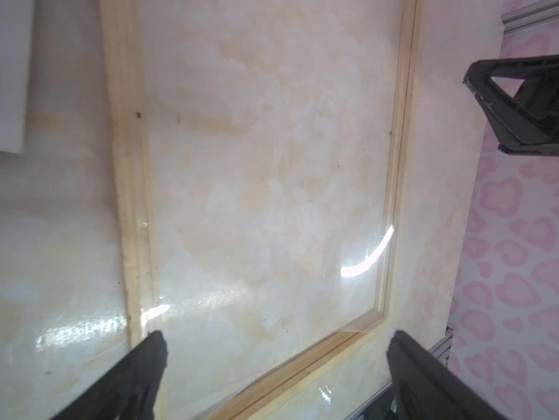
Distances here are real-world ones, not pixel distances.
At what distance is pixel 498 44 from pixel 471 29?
173 mm

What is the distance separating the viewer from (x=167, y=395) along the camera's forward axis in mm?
181

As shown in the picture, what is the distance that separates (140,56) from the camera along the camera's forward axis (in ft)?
0.46

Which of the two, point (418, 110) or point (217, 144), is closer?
point (217, 144)

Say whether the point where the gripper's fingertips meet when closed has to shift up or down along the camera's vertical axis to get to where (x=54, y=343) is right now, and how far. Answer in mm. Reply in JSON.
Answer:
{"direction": "down", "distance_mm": 22}

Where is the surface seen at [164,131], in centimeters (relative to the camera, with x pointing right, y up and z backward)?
(-7.6, 4.8, -15.3)

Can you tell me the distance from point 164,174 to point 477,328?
0.81 meters

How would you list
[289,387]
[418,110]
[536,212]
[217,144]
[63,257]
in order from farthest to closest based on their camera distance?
[536,212] > [418,110] > [289,387] > [217,144] > [63,257]

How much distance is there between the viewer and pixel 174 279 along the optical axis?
0.561 ft

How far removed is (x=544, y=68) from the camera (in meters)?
0.19

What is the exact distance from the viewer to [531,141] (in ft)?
0.66

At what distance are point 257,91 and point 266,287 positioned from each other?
6.43 inches

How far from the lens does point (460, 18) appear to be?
15.62 inches

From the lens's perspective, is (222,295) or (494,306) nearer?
(222,295)

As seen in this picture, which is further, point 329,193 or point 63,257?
point 329,193

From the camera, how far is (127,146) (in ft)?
0.46

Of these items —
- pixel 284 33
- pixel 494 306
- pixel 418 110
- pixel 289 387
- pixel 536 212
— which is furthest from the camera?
pixel 494 306

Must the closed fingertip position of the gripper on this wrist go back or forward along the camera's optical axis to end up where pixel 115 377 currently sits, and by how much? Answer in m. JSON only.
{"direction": "back", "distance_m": 0.026}

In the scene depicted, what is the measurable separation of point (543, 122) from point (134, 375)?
12.12 inches

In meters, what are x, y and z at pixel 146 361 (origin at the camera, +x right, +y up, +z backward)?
(-0.046, -0.048, -0.080)

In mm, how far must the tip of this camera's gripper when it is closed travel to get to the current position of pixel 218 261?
108

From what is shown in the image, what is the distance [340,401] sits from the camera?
1.127ft

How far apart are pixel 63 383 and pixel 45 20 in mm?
188

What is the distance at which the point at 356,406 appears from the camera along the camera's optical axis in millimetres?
375

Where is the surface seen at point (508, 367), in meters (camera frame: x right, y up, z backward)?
(0.549, -0.352, -0.574)

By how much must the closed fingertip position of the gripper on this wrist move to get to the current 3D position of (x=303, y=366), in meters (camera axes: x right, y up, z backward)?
(0.029, -0.110, -0.166)

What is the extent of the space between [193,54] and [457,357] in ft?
2.87
